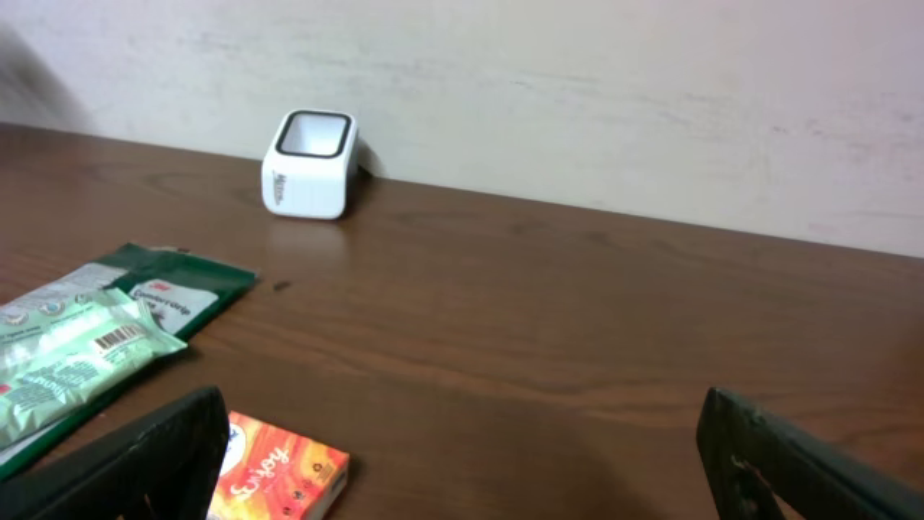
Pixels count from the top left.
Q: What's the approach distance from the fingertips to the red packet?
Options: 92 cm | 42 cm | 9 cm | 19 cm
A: 9 cm
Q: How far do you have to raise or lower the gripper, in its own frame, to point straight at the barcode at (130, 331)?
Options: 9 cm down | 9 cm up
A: 9 cm down
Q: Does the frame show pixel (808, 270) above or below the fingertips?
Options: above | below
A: above
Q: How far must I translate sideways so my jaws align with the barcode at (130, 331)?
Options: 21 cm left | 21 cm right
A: 21 cm left
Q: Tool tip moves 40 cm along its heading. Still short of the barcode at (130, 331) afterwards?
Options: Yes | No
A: No
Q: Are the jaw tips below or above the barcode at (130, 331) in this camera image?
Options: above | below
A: below
